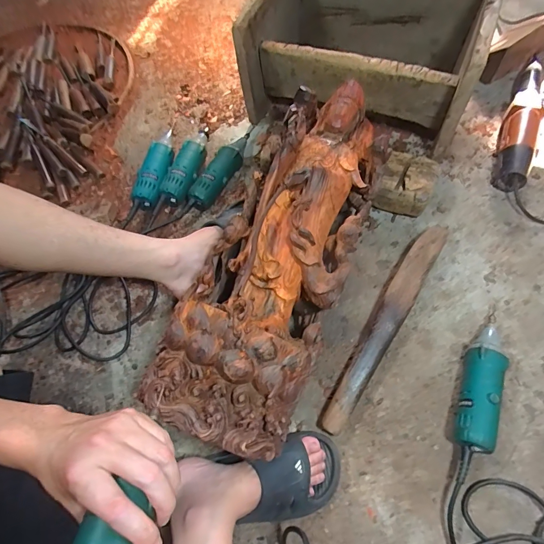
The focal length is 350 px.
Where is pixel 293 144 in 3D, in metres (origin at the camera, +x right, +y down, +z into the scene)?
(0.033, -0.198, 0.551)

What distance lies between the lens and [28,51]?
3.257 feet

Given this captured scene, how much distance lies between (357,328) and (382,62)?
1.570ft

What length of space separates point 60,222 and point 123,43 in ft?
2.713

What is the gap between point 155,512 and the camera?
267 millimetres

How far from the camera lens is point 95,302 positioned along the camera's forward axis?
26.25 inches

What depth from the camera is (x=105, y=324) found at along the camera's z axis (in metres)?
0.654

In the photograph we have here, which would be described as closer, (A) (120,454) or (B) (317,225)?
(A) (120,454)

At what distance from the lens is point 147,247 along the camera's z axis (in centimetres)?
55.9

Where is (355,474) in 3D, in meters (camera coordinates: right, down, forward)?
(0.124, 0.302, 0.529)

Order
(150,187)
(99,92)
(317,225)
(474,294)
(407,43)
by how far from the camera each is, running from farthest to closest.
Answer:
(99,92)
(407,43)
(150,187)
(474,294)
(317,225)

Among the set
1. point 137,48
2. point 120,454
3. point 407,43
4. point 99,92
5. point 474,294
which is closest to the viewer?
point 120,454

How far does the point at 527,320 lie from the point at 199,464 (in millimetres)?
570

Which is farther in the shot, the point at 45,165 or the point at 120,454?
the point at 45,165

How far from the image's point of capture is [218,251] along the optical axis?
22.26 inches

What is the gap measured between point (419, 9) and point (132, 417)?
89.8cm

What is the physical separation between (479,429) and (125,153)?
0.865m

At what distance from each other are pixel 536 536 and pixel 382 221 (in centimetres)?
52.2

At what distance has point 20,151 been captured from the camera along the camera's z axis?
83.7cm

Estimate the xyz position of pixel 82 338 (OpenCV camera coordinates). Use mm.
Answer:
(-345, 121, 646)

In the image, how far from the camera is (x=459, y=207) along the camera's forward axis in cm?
69.8

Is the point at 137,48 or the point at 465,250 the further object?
the point at 137,48

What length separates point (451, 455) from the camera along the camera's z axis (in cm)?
52.4
